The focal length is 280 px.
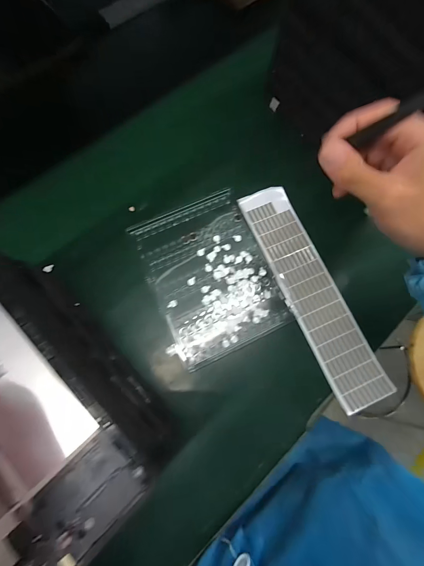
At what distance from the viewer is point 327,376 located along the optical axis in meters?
0.356

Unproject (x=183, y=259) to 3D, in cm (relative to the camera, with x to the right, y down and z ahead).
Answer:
(-4.0, -3.2, 38.6)

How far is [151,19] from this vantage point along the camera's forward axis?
0.543m

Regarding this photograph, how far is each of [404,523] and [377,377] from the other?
7.48 inches

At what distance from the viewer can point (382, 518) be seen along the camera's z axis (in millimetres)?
202

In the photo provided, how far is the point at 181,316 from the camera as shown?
36.4 cm

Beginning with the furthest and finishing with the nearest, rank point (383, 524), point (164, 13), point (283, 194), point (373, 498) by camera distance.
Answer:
1. point (164, 13)
2. point (283, 194)
3. point (373, 498)
4. point (383, 524)

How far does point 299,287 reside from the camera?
0.388 metres

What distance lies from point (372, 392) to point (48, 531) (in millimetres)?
349

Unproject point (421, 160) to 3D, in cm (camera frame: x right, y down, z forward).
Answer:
(14.9, -8.7, 19.8)

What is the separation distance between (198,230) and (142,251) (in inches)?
3.34

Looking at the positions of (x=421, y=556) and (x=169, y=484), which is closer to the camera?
(x=421, y=556)

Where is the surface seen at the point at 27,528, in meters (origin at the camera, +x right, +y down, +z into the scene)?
(-0.104, 0.138, 0.158)

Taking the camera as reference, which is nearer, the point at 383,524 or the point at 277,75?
the point at 383,524

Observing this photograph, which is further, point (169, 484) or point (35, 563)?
point (169, 484)

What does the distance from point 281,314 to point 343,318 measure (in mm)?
83

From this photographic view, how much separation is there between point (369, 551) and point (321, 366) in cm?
19.0

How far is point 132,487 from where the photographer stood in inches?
6.55

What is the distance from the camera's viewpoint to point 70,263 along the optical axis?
0.389 m

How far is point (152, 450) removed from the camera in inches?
13.33

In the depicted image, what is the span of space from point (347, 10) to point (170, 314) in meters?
0.388

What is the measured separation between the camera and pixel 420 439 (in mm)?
1022

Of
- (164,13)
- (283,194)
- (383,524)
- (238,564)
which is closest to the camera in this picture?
(383,524)
